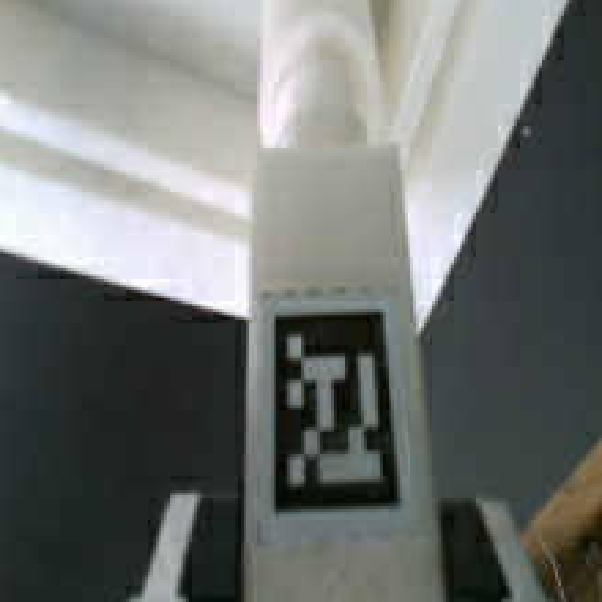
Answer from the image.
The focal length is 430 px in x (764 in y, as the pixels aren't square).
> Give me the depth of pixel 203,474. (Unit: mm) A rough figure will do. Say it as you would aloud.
Two hundred fifty-five millimetres
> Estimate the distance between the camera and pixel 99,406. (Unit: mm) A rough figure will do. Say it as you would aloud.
Two hundred twenty-three millimetres
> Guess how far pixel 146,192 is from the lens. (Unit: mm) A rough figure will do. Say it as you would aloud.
One hundred thirty-one millimetres
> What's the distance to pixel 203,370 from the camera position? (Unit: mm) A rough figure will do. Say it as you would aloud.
Two hundred thirteen millimetres
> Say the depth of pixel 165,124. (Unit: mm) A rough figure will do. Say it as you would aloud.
One hundred thirty-three millimetres
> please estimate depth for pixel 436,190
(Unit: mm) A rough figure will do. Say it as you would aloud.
One hundred twenty-eight millimetres
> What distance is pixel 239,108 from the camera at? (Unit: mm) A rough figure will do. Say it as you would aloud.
One hundred forty-two millimetres
